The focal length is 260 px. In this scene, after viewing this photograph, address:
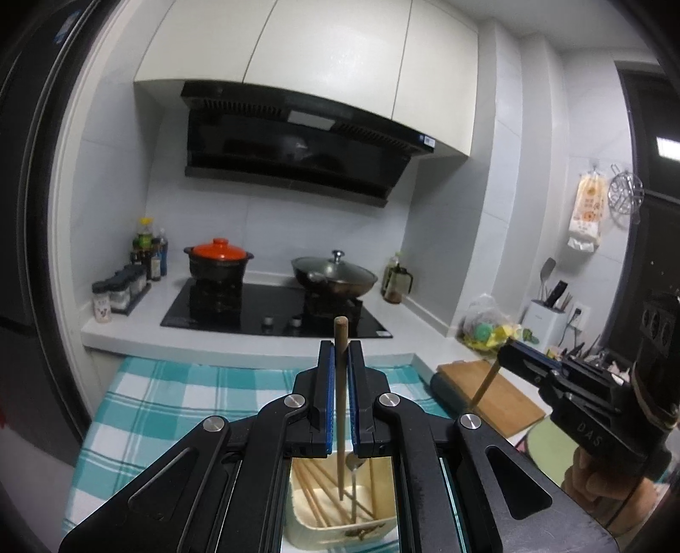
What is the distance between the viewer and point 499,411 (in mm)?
502

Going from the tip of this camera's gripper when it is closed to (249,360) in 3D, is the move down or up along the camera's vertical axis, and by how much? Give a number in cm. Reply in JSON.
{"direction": "down", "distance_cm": 16.7}

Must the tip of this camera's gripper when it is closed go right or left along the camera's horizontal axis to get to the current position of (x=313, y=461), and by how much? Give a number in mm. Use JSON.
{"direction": "left", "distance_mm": 35}

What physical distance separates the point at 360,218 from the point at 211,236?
687 millimetres

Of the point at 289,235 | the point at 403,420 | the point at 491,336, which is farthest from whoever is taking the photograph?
the point at 289,235

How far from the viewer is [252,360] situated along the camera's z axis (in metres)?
0.63

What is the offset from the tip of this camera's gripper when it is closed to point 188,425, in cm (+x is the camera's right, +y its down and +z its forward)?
(-29.8, 25.2, 27.4)

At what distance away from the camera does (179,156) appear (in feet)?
2.86

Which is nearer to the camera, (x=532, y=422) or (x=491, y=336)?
(x=532, y=422)

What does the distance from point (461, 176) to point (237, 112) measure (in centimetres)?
88.3

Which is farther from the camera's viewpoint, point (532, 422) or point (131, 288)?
point (131, 288)

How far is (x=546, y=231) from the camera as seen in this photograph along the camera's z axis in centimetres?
75.3

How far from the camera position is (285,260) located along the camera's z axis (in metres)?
1.17

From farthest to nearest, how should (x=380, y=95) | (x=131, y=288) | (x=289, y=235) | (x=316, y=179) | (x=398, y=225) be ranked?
(x=398, y=225)
(x=289, y=235)
(x=316, y=179)
(x=380, y=95)
(x=131, y=288)

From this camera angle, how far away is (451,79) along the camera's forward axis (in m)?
0.74

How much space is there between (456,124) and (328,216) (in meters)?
0.69

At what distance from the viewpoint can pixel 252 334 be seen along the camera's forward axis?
0.71m

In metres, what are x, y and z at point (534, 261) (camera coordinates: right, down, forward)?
(0.733, -0.076, 0.778)

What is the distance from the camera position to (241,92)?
0.58m

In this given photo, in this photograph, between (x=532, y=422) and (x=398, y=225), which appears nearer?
(x=532, y=422)

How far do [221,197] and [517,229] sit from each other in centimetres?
122.2

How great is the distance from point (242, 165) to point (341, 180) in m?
0.41

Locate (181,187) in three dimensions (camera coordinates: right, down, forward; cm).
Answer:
(-66.1, -39.9, 91.6)

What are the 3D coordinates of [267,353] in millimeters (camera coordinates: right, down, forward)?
(-181, 184, 643)

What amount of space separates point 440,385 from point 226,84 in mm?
1062

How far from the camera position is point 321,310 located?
935mm

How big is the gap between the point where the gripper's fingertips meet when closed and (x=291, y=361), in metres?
0.57
